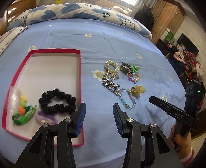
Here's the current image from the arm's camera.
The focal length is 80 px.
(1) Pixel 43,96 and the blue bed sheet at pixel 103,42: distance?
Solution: 37.9cm
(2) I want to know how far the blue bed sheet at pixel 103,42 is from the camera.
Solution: 38.7cm
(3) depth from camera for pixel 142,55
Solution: 45.9cm
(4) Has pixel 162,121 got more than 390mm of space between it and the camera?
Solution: No
